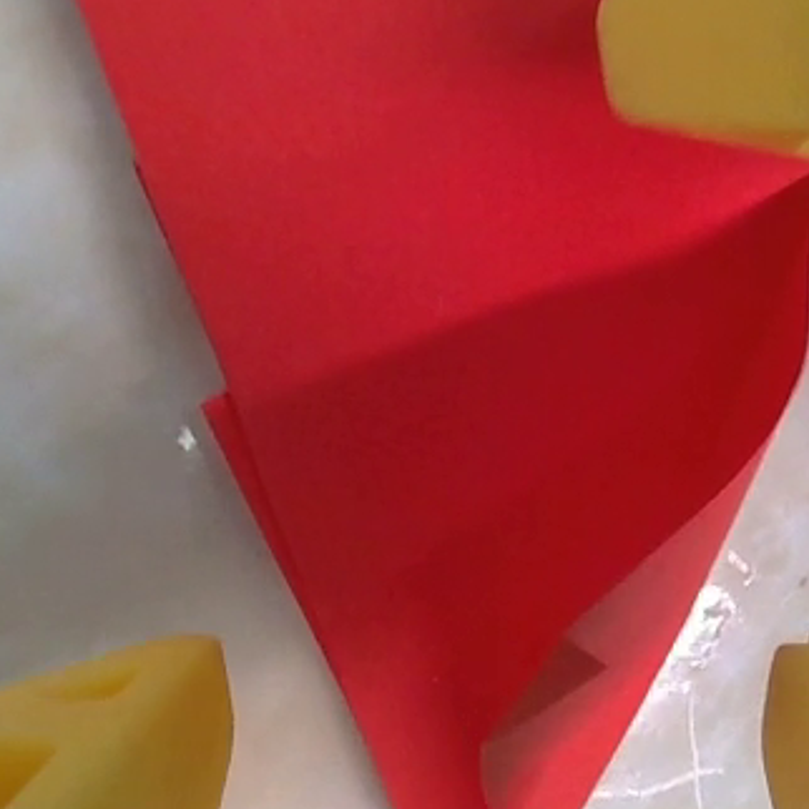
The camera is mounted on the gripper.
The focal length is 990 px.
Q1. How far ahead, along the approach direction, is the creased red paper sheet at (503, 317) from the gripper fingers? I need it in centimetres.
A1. 7 centimetres

